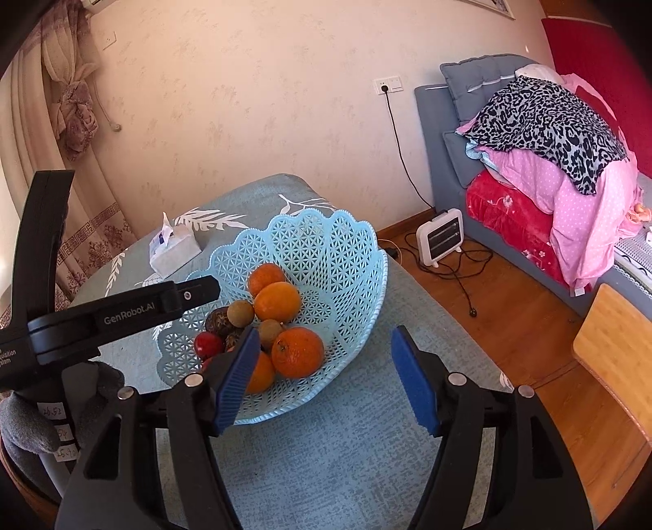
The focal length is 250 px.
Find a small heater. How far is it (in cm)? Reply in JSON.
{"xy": [440, 236], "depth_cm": 117.9}
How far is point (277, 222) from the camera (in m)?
0.270
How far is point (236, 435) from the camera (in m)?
0.153
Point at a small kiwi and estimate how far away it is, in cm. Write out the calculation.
Location: (241, 315)
Edges: (231, 303), (250, 323)
Apparent size = sqrt((250 - 231)^2 + (323 - 303)^2) = 28 px
Actual size: about 2.4 cm
Distance from the camera = focal length * actual size / apparent size = 250 * 2.4 / 28 = 21.4 cm
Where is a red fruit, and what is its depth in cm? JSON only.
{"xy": [207, 345], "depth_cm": 19.4}
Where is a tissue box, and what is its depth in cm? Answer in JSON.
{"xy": [170, 252], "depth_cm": 37.5}
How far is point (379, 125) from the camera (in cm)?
118.0
